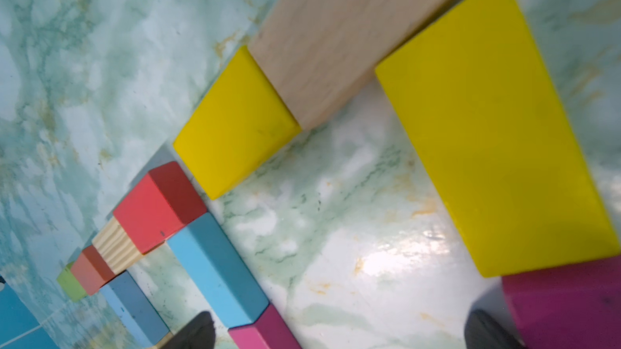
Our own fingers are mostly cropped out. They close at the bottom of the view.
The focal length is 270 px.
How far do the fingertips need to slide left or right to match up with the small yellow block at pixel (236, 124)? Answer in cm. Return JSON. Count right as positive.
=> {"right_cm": -3}
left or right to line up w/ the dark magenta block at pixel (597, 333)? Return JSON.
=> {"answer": "right"}
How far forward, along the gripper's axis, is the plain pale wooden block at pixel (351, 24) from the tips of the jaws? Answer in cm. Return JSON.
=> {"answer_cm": 1}
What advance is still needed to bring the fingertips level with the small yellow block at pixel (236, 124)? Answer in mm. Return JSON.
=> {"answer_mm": 25}
